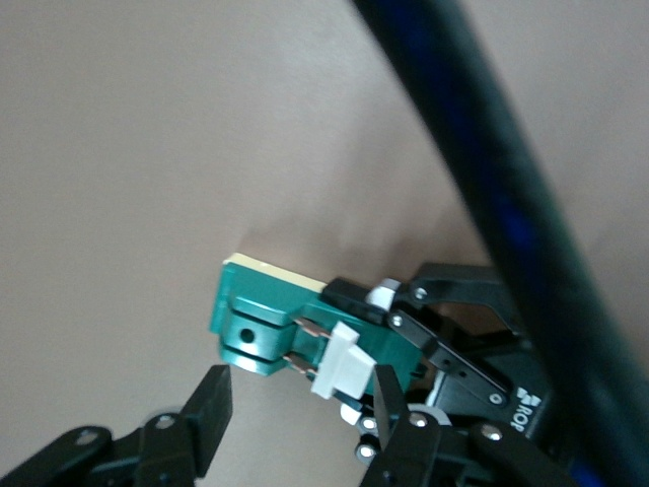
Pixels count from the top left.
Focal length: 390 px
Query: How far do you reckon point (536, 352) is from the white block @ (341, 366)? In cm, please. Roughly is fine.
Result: ~9cm
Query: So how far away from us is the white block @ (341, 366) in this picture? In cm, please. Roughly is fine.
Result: ~19cm
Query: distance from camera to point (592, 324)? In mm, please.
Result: ~196mm
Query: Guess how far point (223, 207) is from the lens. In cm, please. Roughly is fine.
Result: ~23cm
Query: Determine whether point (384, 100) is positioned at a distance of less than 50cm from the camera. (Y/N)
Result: Y
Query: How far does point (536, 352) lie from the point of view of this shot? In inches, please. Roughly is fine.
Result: ~7in
